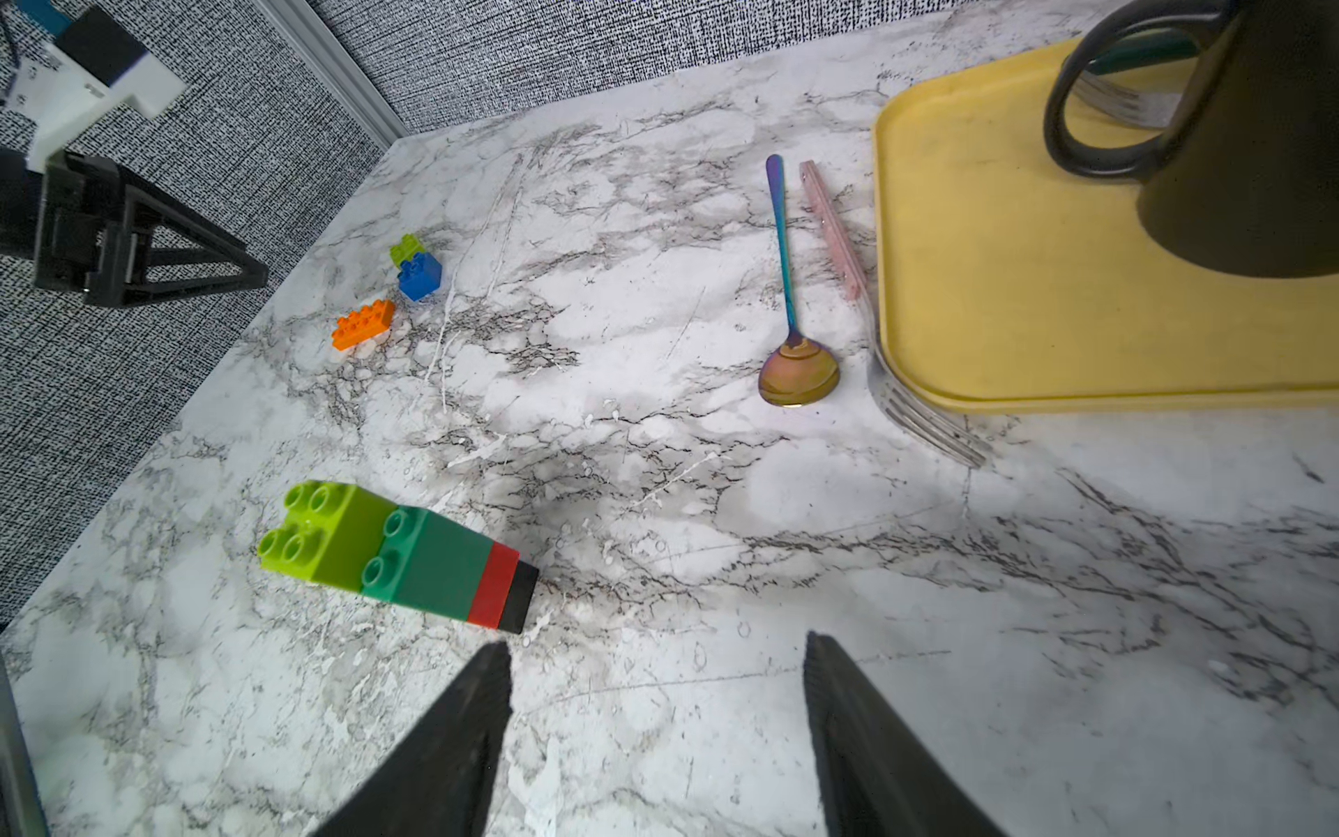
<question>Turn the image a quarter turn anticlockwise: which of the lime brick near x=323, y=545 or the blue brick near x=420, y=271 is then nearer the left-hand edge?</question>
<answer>the blue brick</answer>
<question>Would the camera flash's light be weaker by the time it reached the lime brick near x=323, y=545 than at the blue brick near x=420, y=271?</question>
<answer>no</answer>
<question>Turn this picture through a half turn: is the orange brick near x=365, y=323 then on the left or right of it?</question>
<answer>right</answer>
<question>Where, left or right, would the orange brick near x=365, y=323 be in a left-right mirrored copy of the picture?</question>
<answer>right</answer>
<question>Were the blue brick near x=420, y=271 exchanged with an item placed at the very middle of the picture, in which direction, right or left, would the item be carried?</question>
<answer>left</answer>
